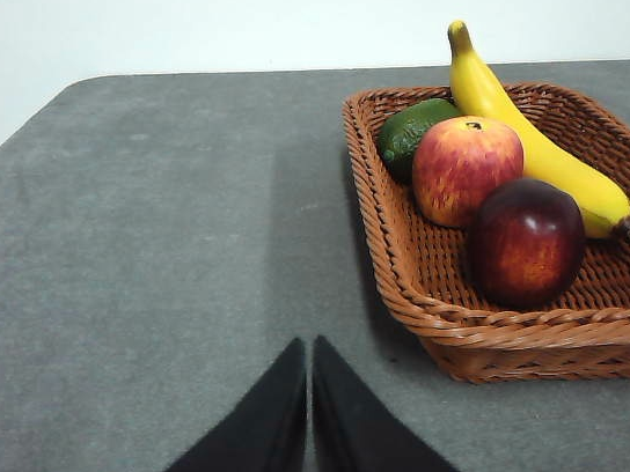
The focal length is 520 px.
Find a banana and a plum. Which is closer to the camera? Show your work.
Banana: pixel (533, 145), depth ≈ 36.7 cm
Plum: pixel (524, 243), depth ≈ 26.5 cm
Comparison: 26.5 < 36.7
Closer: plum
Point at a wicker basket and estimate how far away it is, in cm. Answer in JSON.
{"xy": [394, 249], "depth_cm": 25.4}
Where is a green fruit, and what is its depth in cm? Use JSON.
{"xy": [411, 134], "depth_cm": 38.6}
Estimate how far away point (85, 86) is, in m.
0.678
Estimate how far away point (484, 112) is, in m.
0.391
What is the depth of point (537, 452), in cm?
23.0
